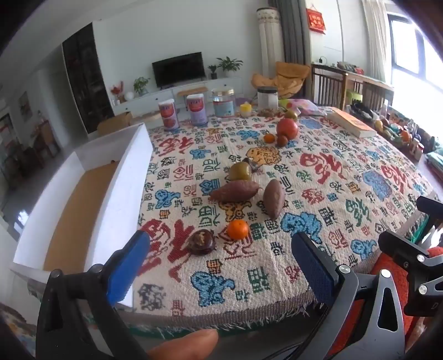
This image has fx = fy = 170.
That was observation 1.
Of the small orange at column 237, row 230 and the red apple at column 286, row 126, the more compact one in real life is the small orange.
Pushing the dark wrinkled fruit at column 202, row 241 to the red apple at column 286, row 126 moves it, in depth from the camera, farther
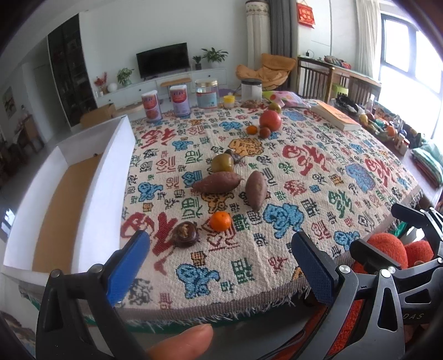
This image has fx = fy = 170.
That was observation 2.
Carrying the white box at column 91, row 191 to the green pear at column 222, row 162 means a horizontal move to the right in the frame.
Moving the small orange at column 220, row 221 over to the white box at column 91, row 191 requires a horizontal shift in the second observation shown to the left.
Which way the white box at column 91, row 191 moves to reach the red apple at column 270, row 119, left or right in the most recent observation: right.
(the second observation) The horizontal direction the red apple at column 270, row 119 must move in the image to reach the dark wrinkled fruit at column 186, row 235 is left.
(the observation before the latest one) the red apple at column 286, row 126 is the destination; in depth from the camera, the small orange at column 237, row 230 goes farther
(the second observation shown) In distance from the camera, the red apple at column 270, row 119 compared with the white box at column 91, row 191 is farther.
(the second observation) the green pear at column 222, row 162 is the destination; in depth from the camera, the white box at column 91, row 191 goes farther
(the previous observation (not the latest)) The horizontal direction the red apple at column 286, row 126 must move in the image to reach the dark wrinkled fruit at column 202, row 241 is left.
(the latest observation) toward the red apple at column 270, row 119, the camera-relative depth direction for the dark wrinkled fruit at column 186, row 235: farther
